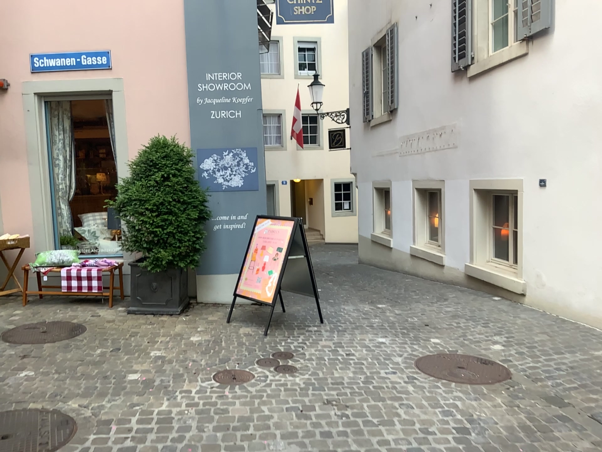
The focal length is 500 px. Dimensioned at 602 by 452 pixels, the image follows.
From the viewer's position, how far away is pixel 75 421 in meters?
2.87

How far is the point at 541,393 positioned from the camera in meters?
3.41

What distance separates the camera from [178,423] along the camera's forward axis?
2.86 m

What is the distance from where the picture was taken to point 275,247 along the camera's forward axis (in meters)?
4.86

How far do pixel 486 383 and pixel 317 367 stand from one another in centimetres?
123

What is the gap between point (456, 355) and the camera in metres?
4.21

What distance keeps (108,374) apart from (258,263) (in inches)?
72.0

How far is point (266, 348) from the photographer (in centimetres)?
428

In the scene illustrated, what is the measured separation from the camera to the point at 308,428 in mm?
2842

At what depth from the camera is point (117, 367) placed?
374 centimetres

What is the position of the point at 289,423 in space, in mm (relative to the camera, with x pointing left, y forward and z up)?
(39, 2898, -1138)

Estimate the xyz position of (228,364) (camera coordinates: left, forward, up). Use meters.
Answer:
(0.52, 3.87, -1.07)

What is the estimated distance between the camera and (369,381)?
11.8ft

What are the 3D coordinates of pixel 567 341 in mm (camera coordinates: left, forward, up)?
(-2369, 4395, -1006)
